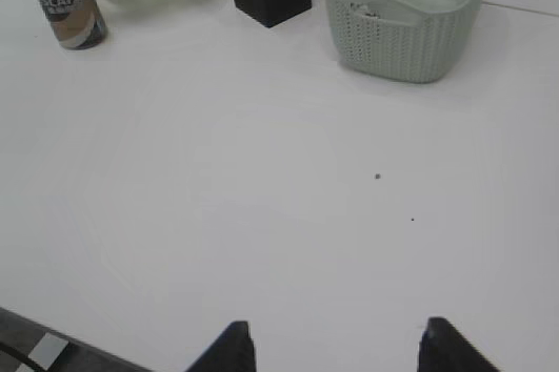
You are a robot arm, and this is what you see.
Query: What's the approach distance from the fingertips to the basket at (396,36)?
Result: 436 millimetres
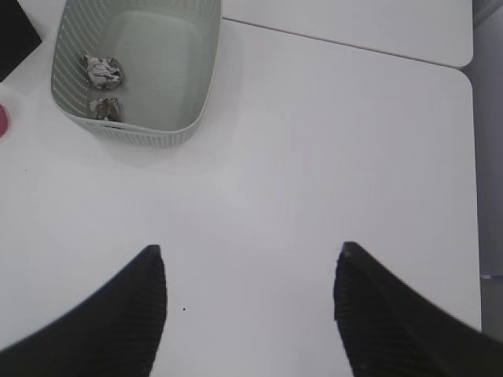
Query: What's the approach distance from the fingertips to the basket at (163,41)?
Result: 427 millimetres
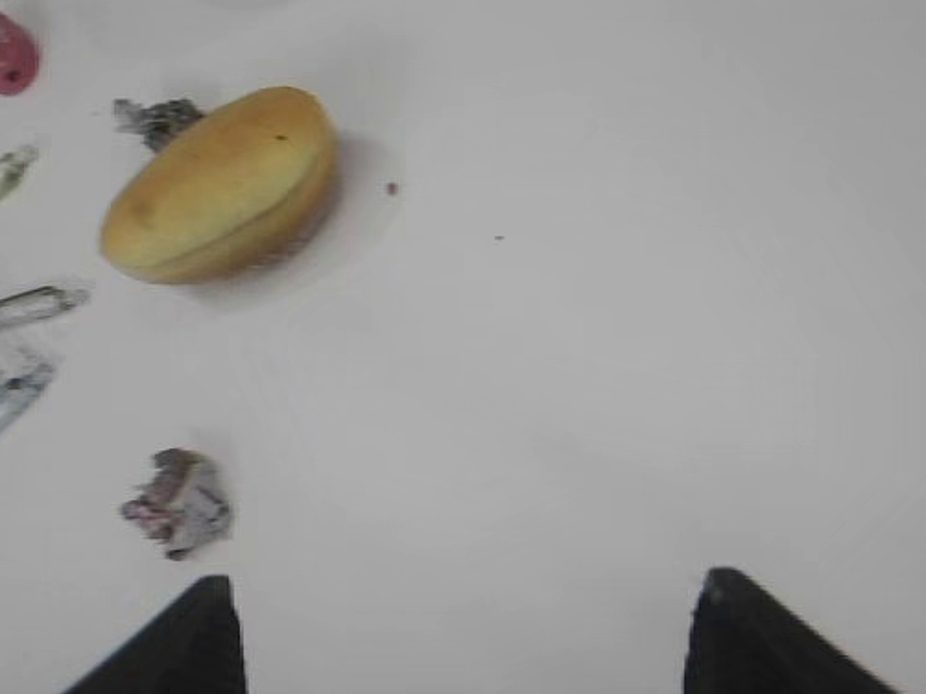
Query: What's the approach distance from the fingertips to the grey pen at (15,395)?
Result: 320 millimetres
